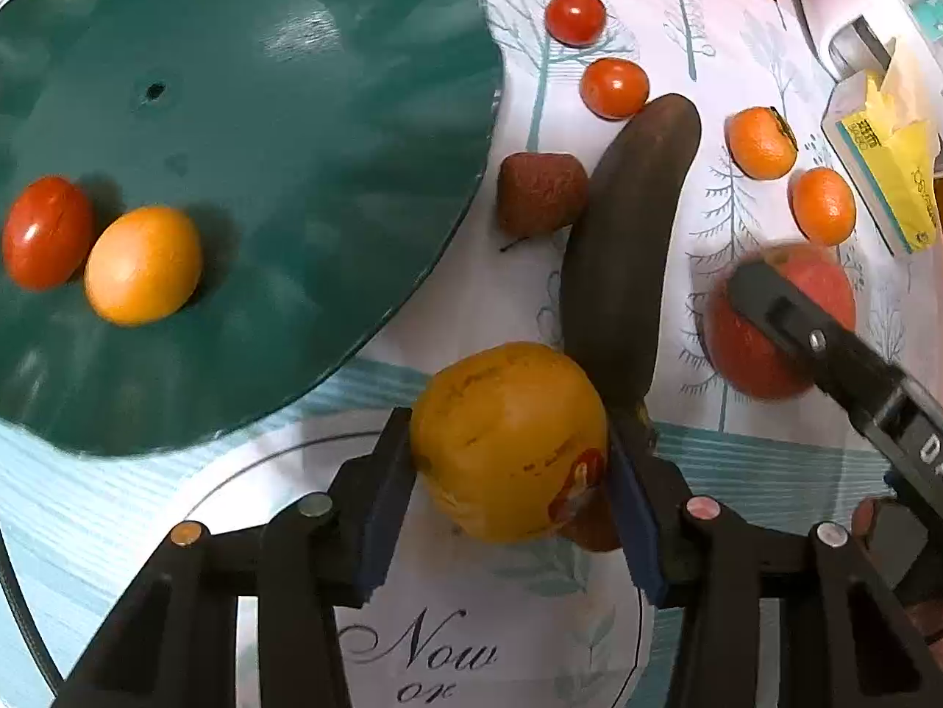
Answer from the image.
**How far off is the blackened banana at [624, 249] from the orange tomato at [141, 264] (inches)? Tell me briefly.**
approx 5in

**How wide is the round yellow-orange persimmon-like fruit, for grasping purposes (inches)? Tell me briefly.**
It measures about 2in.

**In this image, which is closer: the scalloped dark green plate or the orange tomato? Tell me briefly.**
The orange tomato, I think.

